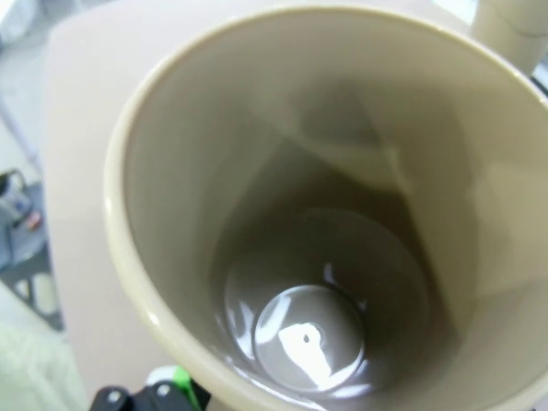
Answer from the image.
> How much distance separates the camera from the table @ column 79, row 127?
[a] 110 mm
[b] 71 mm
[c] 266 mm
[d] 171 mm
c
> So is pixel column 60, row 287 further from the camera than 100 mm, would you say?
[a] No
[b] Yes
b
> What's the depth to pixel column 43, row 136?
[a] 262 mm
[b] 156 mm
a
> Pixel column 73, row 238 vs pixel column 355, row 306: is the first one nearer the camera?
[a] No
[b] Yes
a
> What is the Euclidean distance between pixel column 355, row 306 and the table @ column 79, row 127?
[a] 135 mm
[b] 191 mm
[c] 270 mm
c
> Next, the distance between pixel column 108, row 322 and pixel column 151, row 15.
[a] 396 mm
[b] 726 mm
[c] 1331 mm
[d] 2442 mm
a
